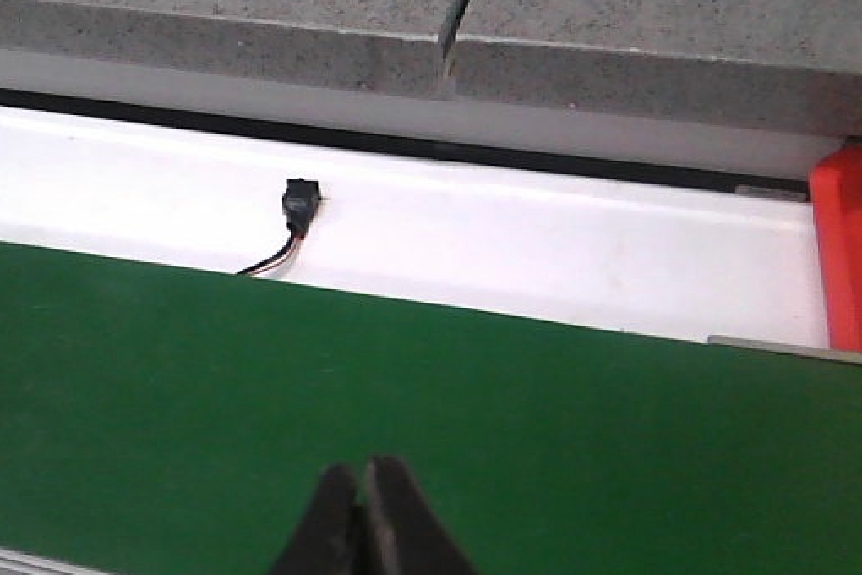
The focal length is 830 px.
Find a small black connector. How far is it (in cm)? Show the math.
Location: (301, 197)
Opposite edges: (301, 180), (301, 237)
Size in the image = 237 - 180 = 57 px
Physical size ≈ 3.6 cm
Depth = focal length * physical size / size in the image = 830 * 3.6 / 57 = 52.4 cm
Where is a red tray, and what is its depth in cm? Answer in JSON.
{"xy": [857, 180], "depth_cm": 46.1}
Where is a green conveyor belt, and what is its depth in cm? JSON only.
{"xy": [681, 506], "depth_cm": 30.4}
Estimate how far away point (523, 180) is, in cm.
52.0
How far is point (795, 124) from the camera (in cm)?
44.3
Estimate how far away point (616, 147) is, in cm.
50.6
